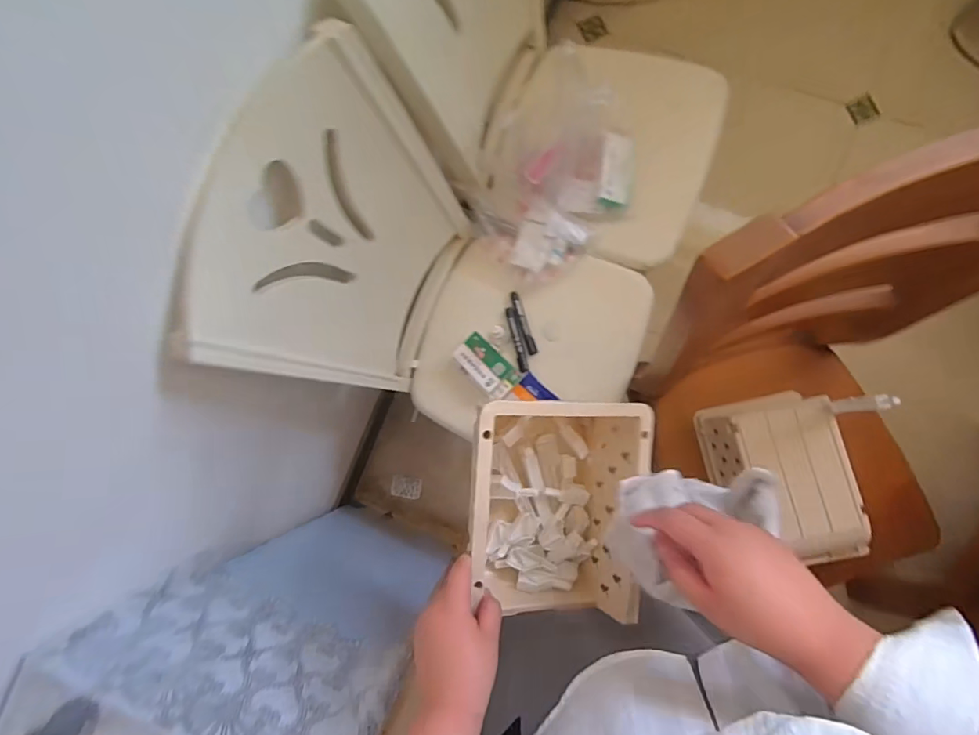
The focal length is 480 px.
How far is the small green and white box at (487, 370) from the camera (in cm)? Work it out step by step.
Opposite edges: (460, 344), (510, 392)
Physical size across the view ≈ 13.2 cm
Size in pixels = √((510 - 460)² + (392 - 344)²) = 69 px
Depth = focal length · physical size / size in pixels = 480 · 13.2 / 69 = 91.8 cm
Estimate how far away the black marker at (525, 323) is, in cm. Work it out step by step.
Opposite edges: (512, 291), (534, 355)
Physical size across the view ≈ 13.4 cm
Size in pixels = √((534 - 512)² + (355 - 291)²) = 68 px
Depth = focal length · physical size / size in pixels = 480 · 13.4 / 68 = 94.6 cm
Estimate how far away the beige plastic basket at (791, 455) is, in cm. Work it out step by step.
Opposite edges: (758, 397), (812, 564)
Physical size across the view ≈ 29.3 cm
Size in pixels = √((812 - 758)² + (564 - 397)²) = 176 px
Depth = focal length · physical size / size in pixels = 480 · 29.3 / 176 = 79.9 cm
